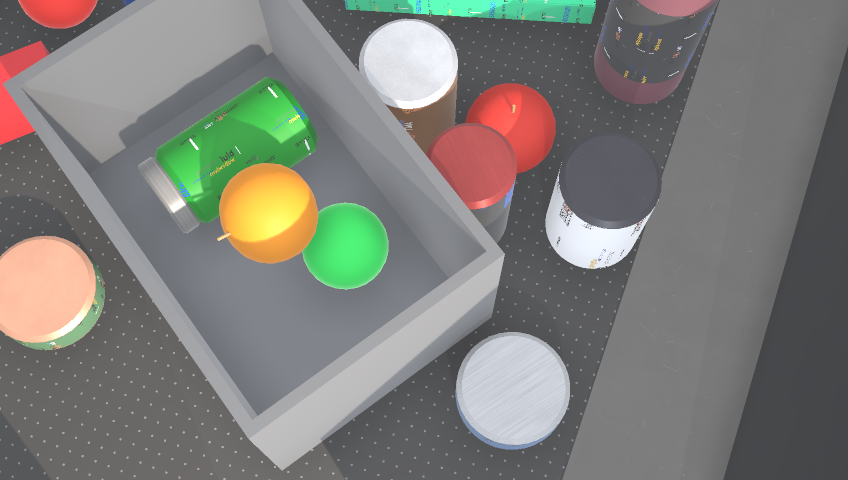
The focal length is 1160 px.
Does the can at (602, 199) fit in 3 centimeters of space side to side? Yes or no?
no
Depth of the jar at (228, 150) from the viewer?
~87.8 centimeters
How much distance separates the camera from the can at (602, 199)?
~82.4 centimeters
